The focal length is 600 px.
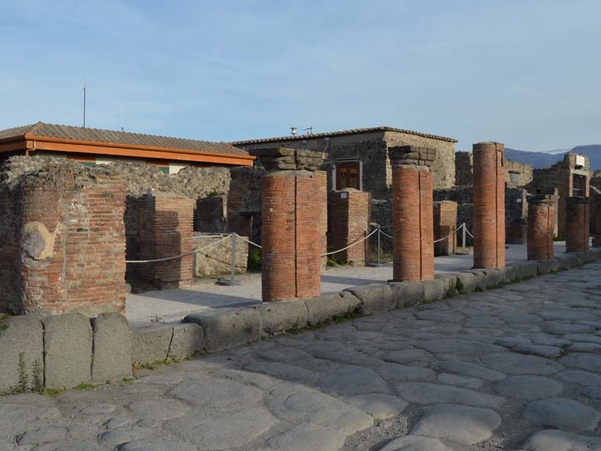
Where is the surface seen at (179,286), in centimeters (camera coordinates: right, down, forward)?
(-178, 89, 889)

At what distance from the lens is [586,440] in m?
3.31

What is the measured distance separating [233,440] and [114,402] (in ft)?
3.70

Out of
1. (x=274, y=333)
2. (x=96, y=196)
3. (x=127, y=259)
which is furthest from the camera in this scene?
(x=127, y=259)

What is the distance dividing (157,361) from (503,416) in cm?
282

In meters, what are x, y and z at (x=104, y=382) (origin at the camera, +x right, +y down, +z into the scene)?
(-1.46, 1.17, 4.54)

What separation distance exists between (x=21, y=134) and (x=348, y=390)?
50.2 ft

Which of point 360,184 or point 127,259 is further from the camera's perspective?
point 360,184

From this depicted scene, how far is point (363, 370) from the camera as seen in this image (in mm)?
4825

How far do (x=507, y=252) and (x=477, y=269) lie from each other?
5837 millimetres

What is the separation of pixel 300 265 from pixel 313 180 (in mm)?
1028

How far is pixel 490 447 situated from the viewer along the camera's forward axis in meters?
3.29

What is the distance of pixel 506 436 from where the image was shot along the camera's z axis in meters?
3.44

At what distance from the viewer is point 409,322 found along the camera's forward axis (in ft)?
22.7

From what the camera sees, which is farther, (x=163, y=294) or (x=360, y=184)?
(x=360, y=184)

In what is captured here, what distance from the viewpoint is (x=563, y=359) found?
5.11 metres

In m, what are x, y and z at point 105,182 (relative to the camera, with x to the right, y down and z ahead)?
(-1.62, -0.36, 5.07)

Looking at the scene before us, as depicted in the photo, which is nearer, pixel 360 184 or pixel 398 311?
pixel 398 311

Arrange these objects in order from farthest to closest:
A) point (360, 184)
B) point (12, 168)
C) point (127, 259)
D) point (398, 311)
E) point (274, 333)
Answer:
point (360, 184) > point (12, 168) > point (127, 259) > point (398, 311) > point (274, 333)

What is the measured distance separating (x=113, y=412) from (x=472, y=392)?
7.99ft

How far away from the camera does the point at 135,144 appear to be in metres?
18.9

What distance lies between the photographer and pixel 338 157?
26151mm

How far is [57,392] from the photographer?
4.29m
